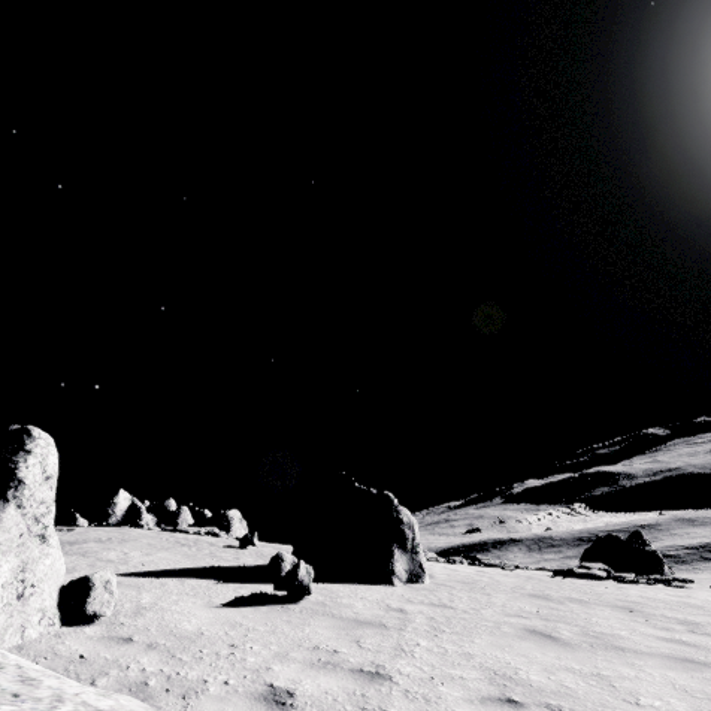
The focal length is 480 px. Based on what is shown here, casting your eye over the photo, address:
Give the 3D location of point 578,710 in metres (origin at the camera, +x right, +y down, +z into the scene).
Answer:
(2.03, 3.23, 3.94)

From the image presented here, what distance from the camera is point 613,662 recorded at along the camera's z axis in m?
5.30

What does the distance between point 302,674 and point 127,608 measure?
3.49 m

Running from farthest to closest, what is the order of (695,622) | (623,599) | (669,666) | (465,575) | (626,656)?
(465,575), (623,599), (695,622), (626,656), (669,666)

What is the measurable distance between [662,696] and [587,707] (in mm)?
955

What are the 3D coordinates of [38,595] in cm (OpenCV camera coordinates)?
(-363, 283, 573)

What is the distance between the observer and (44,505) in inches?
236

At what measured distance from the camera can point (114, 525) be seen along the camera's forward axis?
33040mm

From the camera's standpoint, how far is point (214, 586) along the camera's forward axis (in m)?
8.84

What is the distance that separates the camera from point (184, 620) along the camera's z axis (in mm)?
6507

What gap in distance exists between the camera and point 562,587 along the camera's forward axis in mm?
11824

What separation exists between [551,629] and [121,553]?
10.3m

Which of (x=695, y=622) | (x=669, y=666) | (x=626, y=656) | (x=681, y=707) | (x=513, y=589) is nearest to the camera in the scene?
(x=681, y=707)

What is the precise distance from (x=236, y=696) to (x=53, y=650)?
232 centimetres

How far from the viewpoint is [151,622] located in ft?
20.9

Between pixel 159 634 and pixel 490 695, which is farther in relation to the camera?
pixel 159 634

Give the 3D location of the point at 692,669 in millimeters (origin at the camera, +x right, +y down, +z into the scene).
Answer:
(4029, 3783, 5103)

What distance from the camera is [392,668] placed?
4969mm

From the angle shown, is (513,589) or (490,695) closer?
(490,695)

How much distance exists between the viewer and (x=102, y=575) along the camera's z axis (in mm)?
6499

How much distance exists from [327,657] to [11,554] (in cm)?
370

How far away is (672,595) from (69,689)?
13605 millimetres

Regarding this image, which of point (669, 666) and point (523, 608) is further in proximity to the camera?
point (523, 608)
